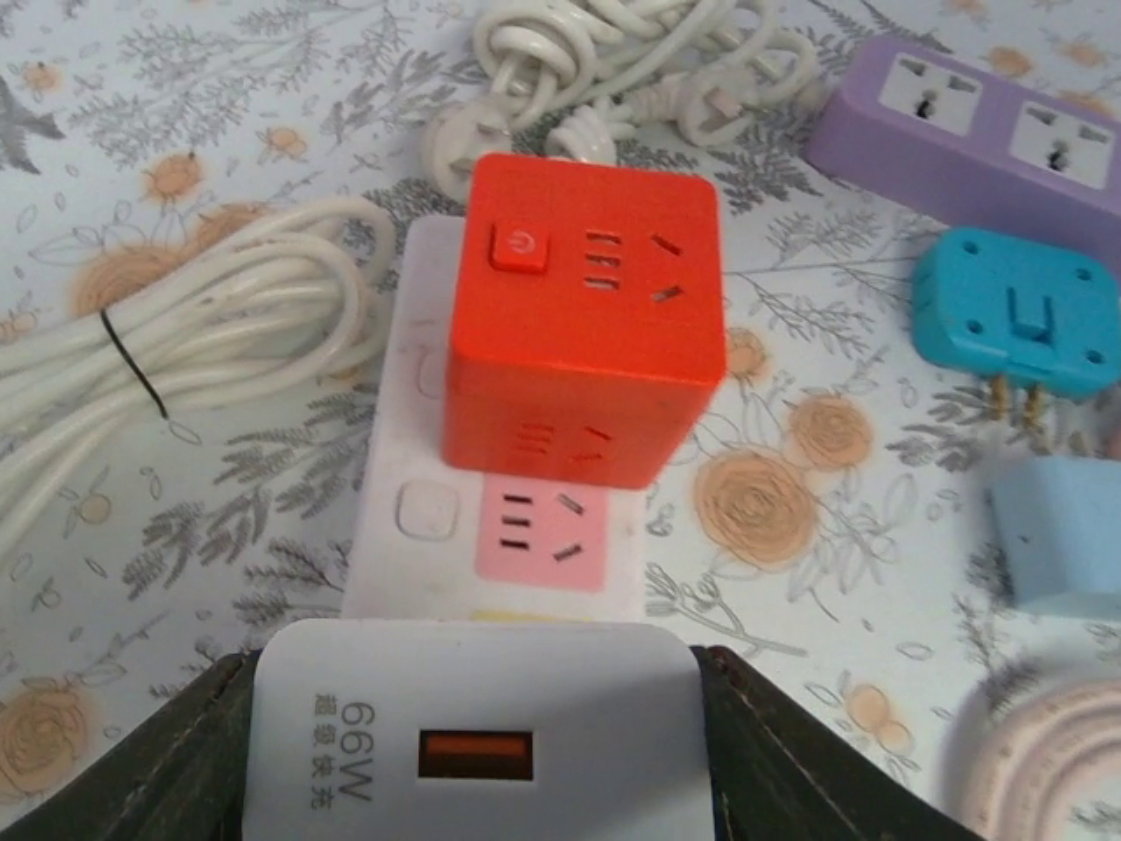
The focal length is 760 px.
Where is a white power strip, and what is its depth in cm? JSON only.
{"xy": [480, 544], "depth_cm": 20.1}
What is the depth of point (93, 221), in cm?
27.8
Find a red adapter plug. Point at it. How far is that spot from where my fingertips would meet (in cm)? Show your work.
Where the fingertips would meet: pixel (474, 692), depth ~ 9.5 cm
Red adapter plug: pixel (589, 310), depth ~ 16.3 cm
Forward = object depth - fingertip depth = 16.3 - 9.5 = 6.8 cm
Right of the fingertips ~ 2.6 cm
Down from the fingertips ~ -5.7 cm
Distance = sqrt(forward**2 + right**2 + down**2) = sqrt(6.8**2 + 2.6**2 + (-5.7)**2) = 9.2 cm
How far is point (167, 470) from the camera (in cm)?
23.7
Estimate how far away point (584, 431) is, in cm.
18.0
